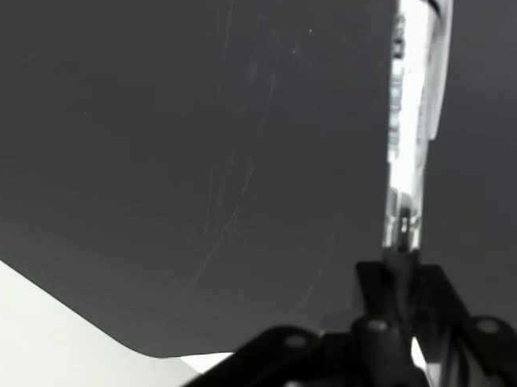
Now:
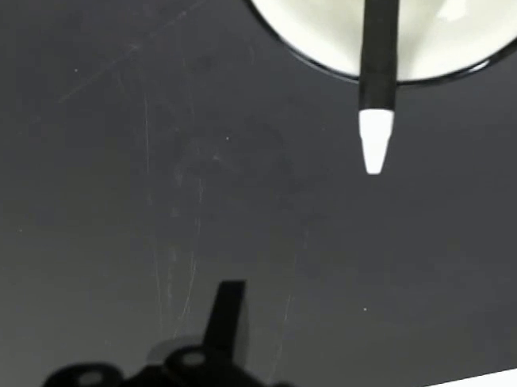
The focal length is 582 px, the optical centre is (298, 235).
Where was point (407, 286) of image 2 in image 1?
[462, 219]
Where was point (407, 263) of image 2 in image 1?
[467, 193]
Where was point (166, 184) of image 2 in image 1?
[239, 76]
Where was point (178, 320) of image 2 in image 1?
[224, 229]
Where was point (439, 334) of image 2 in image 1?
[484, 276]
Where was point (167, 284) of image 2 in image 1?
[219, 189]
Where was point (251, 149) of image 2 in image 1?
[332, 46]
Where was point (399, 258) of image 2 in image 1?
[460, 187]
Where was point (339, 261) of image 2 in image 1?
hidden
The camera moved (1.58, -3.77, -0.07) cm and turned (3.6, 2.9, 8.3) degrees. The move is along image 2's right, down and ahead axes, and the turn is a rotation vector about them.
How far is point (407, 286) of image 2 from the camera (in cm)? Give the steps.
Same point in image 1: (462, 219)
Lens distortion: small
Corrected for the turn = (462, 219) rotated by (-3.6, -2.9, -8.3) degrees = (429, 234)
Disparity in y = 234 − 286 = -52 px
Pixels from centre = 234 − 235 = -1 px
Depth = (focal length × move down − pixels from centre × move ahead) / disparity = (582 × (-3.77) − (-1) × (-0.07)) / (-52) = (-2194.14 − 0.07) / (-52) = -2194.21 / (-52) = 42.2 cm
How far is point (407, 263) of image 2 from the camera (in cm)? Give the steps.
Same point in image 1: (467, 193)
Lens distortion: small
Corrected for the turn = (467, 193) rotated by (-3.6, -2.9, -8.3) degrees = (430, 208)
Disparity in y = 208 − 263 = -55 px
Pixels from centre = 208 − 235 = -27 px
Depth = (focal length × move down − pixels from centre × move ahead) / disparity = (582 × (-3.77) − (-27) × (-0.07)) / (-55) = (-2194.14 − 1.89) / (-55) = -2196.03 / (-55) = 39.9 cm
